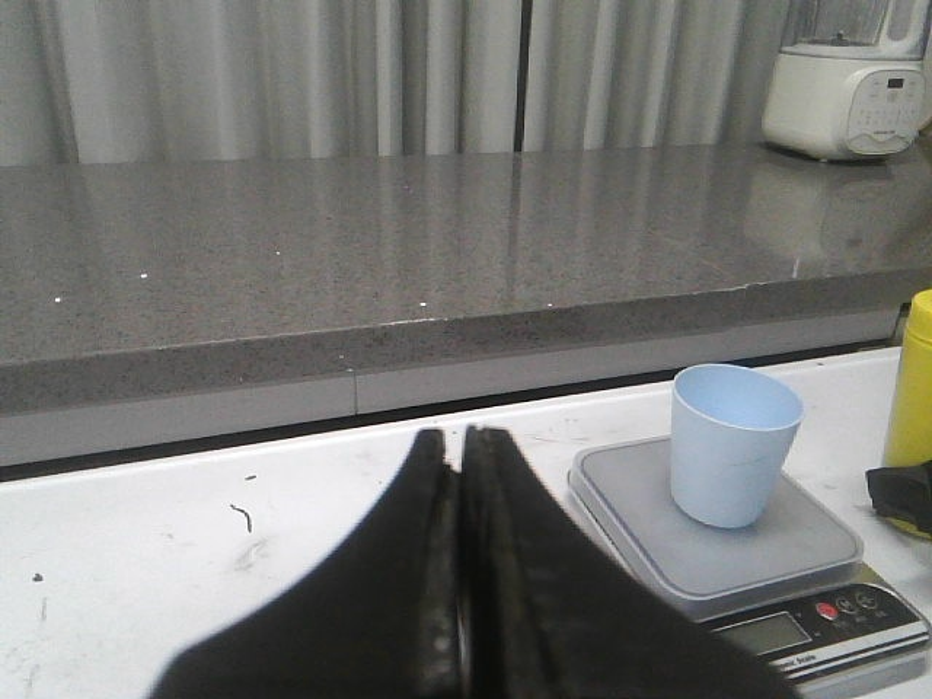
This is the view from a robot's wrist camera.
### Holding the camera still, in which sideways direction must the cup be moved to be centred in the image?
left

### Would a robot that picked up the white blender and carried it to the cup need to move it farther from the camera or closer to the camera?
closer

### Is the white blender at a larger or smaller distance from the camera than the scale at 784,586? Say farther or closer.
farther

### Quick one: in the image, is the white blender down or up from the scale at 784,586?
up

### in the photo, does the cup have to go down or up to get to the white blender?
up

